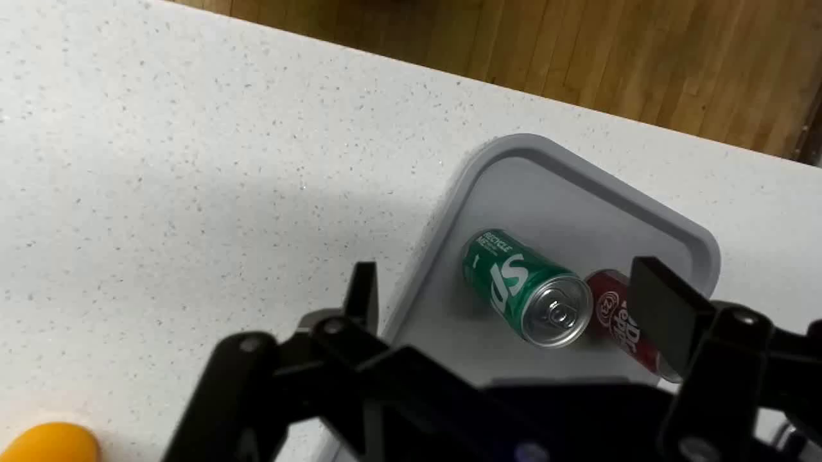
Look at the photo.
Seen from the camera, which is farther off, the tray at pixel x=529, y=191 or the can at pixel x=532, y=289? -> The tray
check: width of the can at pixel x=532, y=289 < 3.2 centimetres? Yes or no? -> No
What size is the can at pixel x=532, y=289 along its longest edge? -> 11.1 centimetres
